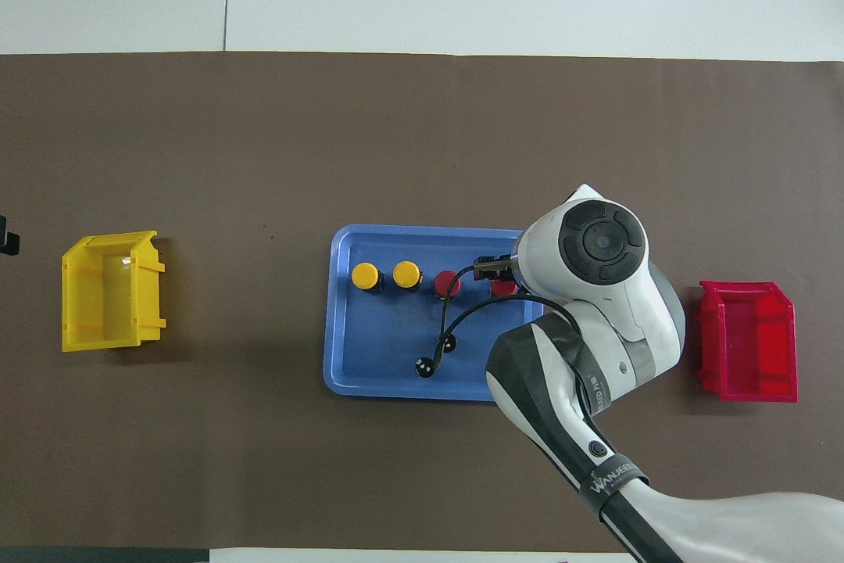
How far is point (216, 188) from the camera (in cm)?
87.6
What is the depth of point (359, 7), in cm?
91.5
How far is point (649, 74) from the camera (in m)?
0.893
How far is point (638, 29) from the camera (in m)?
0.911
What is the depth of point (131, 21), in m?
0.914
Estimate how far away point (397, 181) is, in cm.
87.8
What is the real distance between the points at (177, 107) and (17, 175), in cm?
28.5
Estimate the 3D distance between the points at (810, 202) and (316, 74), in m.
0.839
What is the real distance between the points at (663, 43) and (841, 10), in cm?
31.6
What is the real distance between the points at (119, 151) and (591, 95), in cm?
78.7
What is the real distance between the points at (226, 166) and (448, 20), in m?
0.448
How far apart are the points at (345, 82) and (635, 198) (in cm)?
51.6
